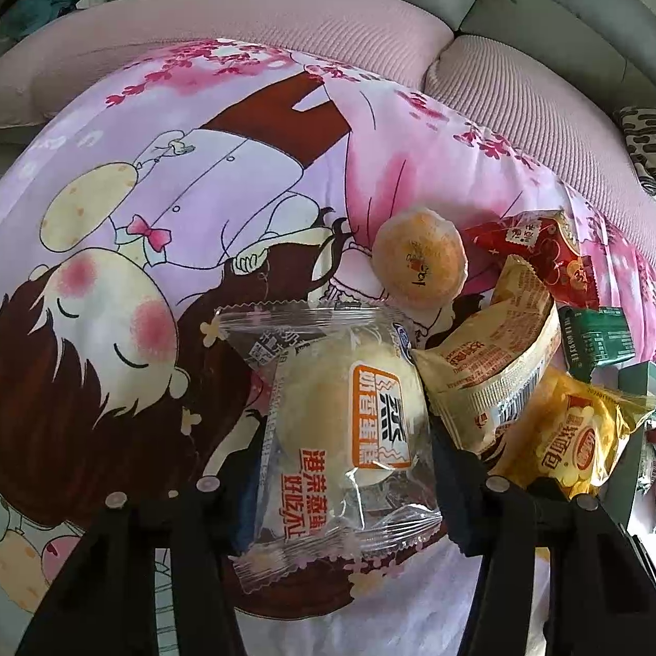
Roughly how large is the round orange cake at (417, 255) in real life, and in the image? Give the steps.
True span ≈ 4.8 cm
Edges: (393, 216), (449, 305)
Apparent span = √((449 - 393)² + (305 - 216)²) = 105 px
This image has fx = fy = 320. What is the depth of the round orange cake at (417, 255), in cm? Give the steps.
Distance = focal length × true span / apparent span = 320 × 4.8 / 105 = 14.6 cm
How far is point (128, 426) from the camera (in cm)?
11.1
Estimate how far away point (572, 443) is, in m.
0.109
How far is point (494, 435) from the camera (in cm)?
11.0
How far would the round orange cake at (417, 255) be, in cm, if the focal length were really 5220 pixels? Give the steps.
Distance = focal length × true span / apparent span = 5220 × 4.8 / 105 = 238.6 cm
